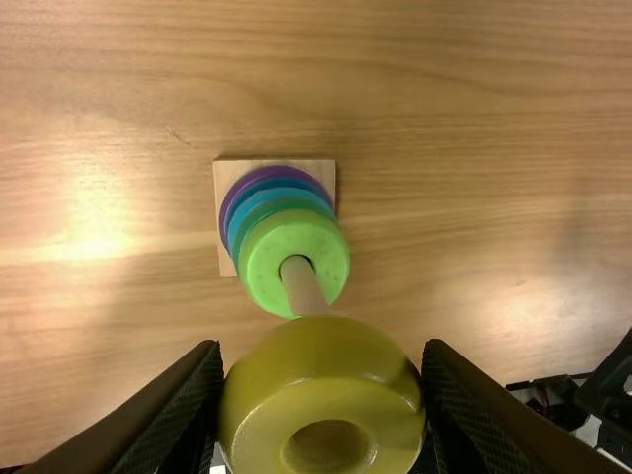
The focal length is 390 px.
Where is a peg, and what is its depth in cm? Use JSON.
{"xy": [304, 284], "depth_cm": 16.2}
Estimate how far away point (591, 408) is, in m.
0.228
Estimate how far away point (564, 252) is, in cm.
36.0
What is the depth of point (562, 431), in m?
0.057
